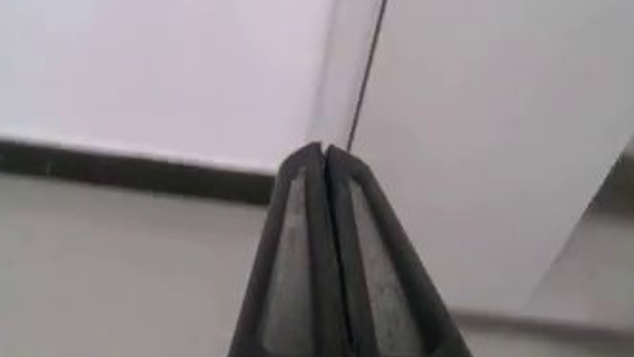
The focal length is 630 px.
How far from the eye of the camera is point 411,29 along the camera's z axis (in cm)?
51.6

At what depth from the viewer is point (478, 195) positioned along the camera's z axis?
25.40 inches

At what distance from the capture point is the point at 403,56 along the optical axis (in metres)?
0.532

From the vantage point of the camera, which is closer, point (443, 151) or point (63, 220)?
point (443, 151)

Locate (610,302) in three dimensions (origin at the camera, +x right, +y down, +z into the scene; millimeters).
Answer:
(373, 160, 821)

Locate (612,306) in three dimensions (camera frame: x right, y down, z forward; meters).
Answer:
(0.374, 0.164, 0.816)

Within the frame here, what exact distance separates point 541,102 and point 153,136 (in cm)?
57.8

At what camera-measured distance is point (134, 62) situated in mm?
853

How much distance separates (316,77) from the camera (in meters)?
0.869

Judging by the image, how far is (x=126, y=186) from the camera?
982 mm

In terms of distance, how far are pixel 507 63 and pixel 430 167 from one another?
12.5 cm

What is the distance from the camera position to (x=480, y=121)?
0.581 metres

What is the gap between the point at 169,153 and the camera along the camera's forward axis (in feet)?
3.135

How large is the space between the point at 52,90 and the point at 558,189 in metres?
0.684

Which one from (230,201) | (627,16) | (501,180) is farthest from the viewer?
(230,201)

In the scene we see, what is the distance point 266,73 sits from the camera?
866mm

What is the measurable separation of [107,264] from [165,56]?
313mm

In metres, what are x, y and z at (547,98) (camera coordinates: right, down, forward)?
(0.201, -0.071, 0.565)

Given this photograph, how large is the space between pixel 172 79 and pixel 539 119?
0.507m

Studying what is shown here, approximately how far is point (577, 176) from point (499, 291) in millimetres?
188

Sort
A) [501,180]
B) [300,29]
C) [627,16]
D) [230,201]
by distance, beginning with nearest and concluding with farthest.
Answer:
[627,16] → [501,180] → [300,29] → [230,201]

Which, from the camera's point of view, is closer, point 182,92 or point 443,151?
point 443,151
